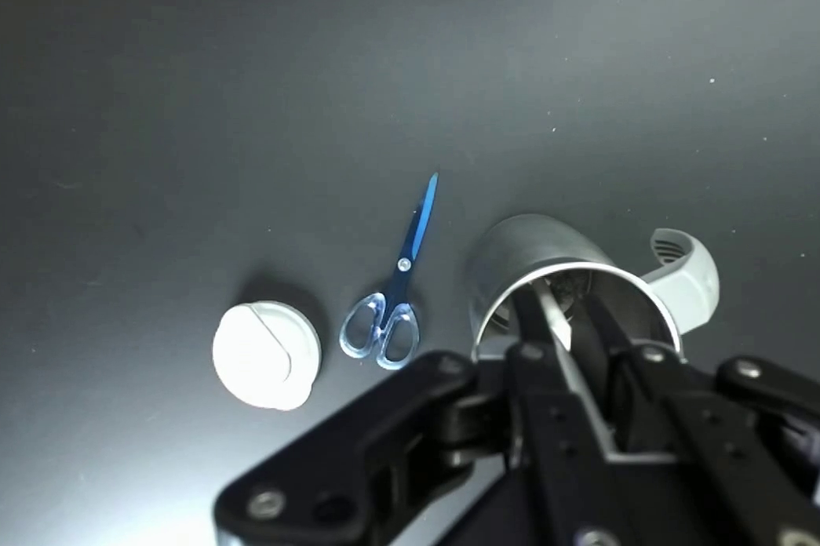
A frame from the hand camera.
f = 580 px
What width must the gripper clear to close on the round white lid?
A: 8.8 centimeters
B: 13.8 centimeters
A: 8.8 centimeters
